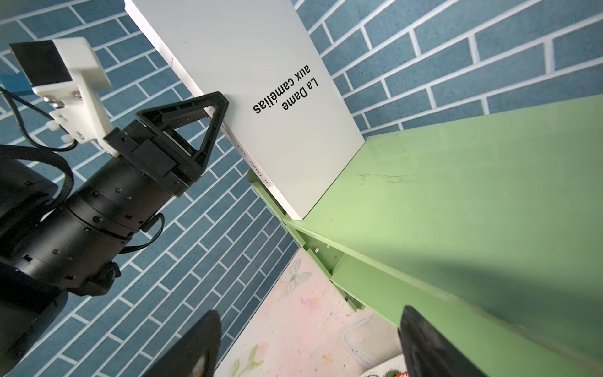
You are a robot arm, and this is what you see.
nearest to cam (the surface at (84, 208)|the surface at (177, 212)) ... the surface at (84, 208)
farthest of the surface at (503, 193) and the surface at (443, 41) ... the surface at (443, 41)
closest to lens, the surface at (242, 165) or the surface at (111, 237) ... the surface at (111, 237)
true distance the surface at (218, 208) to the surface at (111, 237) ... 46 cm
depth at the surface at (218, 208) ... 63 cm
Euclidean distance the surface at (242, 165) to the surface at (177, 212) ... 22 cm
